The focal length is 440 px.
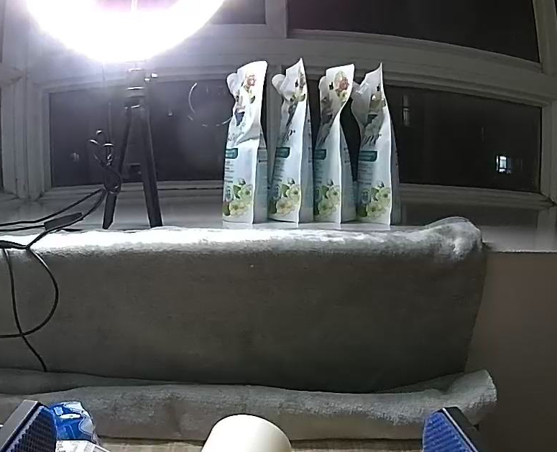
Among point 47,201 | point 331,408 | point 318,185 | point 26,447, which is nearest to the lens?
point 26,447

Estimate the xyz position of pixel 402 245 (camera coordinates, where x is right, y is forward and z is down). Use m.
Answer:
(0.126, 0.441, 0.018)

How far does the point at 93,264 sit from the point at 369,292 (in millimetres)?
278

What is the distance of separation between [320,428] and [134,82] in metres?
0.44

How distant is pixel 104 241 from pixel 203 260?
106mm

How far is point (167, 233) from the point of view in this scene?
449mm

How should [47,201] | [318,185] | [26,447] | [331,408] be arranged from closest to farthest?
1. [26,447]
2. [331,408]
3. [318,185]
4. [47,201]

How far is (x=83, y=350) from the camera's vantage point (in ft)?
1.39

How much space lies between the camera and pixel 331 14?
113.9cm

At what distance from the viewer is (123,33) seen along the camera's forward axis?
471 mm

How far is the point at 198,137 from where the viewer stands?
1.19 metres

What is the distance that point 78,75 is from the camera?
107.6cm

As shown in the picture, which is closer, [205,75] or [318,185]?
[318,185]

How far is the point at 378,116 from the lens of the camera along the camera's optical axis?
59.1 centimetres

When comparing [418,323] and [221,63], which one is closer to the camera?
[418,323]

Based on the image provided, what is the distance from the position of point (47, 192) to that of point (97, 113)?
0.873ft

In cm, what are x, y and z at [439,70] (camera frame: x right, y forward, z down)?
(46.3, 115.9, -45.3)

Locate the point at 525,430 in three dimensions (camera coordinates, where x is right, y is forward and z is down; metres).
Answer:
(0.343, 0.485, 0.261)

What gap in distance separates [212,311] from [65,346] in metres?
0.17

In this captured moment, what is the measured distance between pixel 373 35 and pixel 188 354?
1050 mm

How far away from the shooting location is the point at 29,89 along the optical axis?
105.8 centimetres

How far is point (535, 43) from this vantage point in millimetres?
1190

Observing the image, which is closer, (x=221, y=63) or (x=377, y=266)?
(x=377, y=266)
